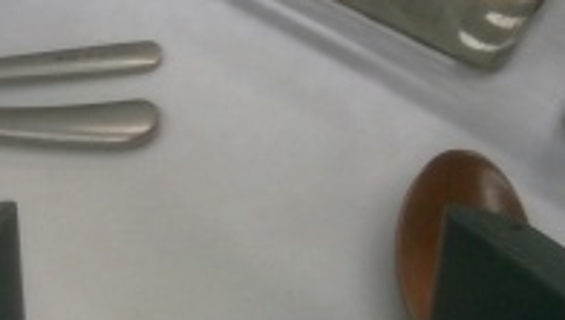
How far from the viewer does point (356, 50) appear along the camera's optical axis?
0.235 m

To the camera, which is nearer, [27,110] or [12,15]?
[27,110]

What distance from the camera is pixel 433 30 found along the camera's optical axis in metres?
0.227

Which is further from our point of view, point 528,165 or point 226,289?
point 528,165

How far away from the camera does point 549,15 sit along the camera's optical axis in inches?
9.83

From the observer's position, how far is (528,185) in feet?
0.696

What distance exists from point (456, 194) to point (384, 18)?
0.255ft

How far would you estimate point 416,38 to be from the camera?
9.24 inches

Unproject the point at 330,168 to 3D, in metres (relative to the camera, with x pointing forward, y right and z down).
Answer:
(0.209, 0.014, 0.003)

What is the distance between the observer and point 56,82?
21.8 centimetres

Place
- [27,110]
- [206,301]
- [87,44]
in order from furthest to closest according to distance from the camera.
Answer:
[87,44], [27,110], [206,301]

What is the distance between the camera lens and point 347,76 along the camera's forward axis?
22.9 centimetres

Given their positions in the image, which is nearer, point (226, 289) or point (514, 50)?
point (226, 289)

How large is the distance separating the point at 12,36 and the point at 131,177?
0.262 feet

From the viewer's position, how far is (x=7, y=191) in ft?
0.637

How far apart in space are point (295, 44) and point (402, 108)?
4.4 centimetres

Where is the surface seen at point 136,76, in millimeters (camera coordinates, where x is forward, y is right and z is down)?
(222, -53, -30)

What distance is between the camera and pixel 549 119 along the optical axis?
22.6 centimetres

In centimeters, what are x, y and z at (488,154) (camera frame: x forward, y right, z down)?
(21.7, 6.5, -0.1)

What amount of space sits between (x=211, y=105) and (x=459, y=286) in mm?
138

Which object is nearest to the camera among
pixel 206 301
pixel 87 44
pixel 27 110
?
pixel 206 301

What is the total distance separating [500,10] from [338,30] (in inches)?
2.15

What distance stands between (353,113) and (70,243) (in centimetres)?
10.4
